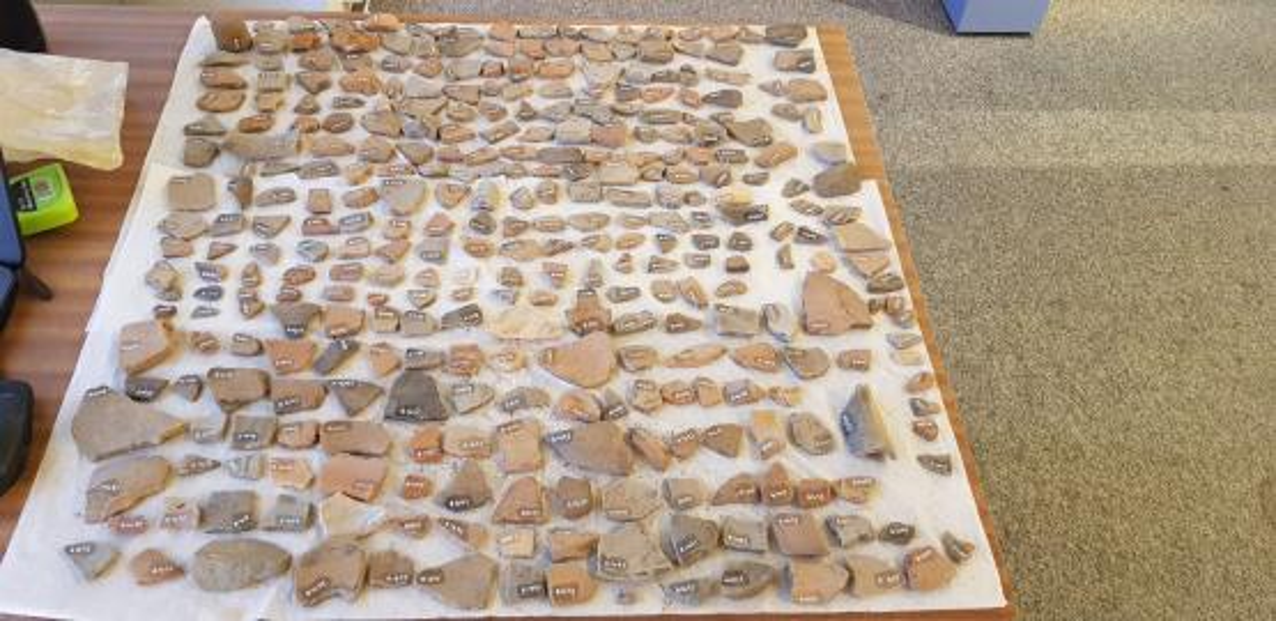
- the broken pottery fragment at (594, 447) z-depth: 119.4 centimeters
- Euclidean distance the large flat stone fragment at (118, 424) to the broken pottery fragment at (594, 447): 41.6 centimeters
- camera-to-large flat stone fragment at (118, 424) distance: 117.5 centimeters
